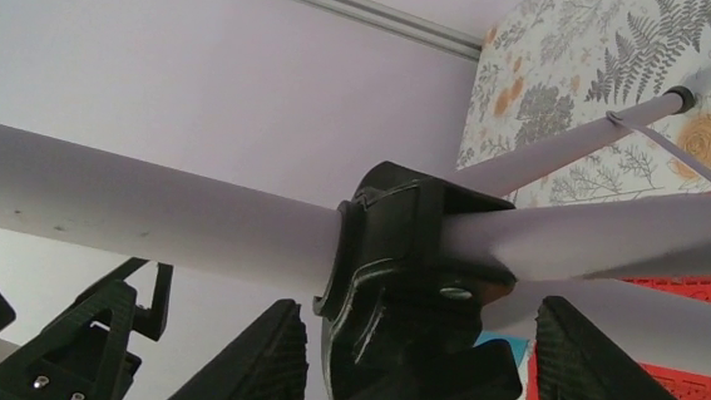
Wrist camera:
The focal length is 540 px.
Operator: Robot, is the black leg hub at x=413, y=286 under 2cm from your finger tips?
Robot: Yes
